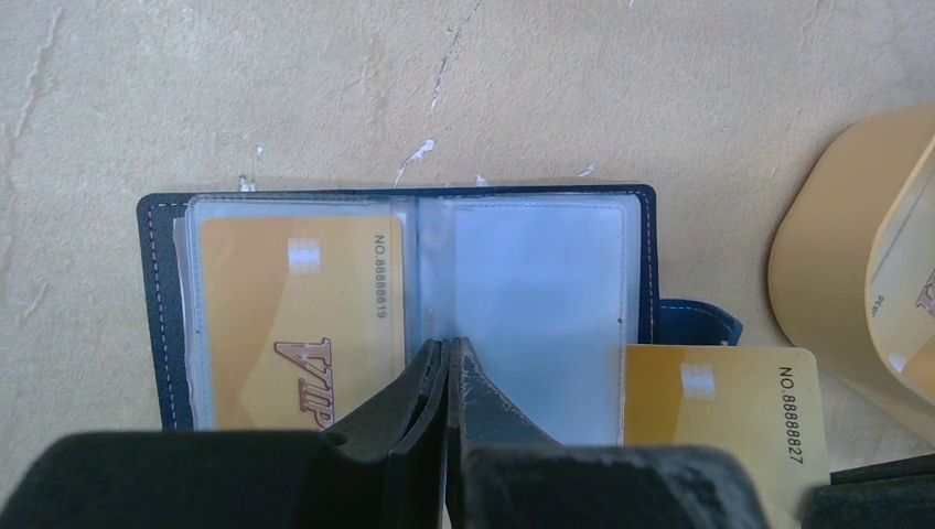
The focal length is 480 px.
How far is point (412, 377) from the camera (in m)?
0.10
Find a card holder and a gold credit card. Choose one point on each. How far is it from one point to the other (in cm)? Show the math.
Card holder: pixel (530, 258), depth ≈ 14.6 cm
Gold credit card: pixel (300, 272), depth ≈ 13.4 cm
Gap in the image plane ≈ 6.7 cm
Depth gap = 14.6 − 13.4 = 1.2 cm
Straight-line distance = √(gap in the image plane² + depth gap²) = √(6.7² + 1.2²) = 6.8 cm
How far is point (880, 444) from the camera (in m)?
0.20
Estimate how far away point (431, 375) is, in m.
0.11
